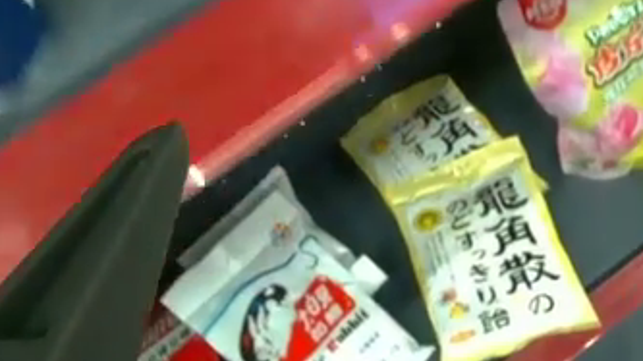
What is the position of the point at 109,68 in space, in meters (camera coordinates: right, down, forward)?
(-0.058, -0.031, 0.180)

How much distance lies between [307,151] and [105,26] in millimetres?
489

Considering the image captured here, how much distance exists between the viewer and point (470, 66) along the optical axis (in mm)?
667

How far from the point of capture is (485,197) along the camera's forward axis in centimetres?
55.6

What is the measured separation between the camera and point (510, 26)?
0.454m

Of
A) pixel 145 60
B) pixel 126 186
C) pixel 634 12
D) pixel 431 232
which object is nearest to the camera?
pixel 126 186

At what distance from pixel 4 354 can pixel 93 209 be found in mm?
29

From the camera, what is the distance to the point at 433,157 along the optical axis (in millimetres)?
606

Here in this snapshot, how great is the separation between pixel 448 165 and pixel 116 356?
0.522 meters

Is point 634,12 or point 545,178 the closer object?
point 634,12

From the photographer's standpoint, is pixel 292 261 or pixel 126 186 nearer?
pixel 126 186

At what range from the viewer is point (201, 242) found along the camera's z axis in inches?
25.87

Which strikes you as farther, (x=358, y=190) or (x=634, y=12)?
(x=358, y=190)

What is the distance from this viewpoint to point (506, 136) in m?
0.605

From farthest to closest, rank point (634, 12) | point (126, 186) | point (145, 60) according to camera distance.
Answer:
point (634, 12) > point (145, 60) > point (126, 186)

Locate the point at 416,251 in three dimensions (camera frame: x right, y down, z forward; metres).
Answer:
(0.086, 0.065, 0.559)

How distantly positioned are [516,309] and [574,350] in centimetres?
7.7

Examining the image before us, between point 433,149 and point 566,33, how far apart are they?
0.193m

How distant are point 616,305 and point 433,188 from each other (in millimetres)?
190

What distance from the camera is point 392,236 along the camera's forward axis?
23.46 inches

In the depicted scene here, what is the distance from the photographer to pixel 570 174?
56.2 centimetres

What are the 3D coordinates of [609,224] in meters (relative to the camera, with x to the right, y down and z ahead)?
(0.250, 0.039, 0.525)

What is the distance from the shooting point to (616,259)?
0.509 metres
